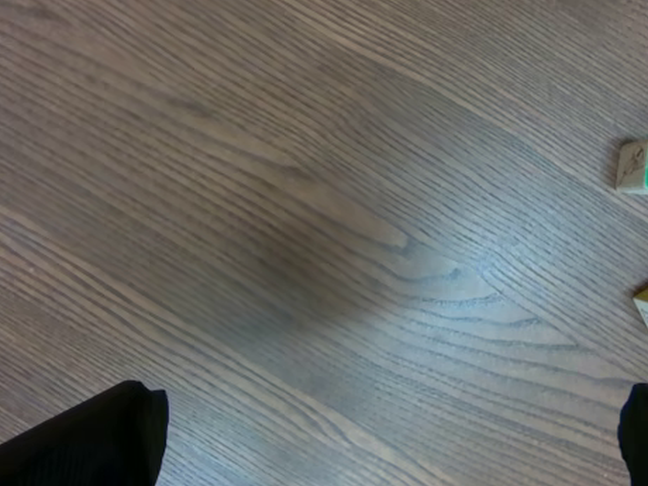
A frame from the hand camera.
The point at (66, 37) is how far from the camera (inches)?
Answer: Around 12.0 inches.
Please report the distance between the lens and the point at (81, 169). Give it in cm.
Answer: Depth: 30.8 centimeters.
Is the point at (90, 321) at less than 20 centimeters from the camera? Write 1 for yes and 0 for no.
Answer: 0
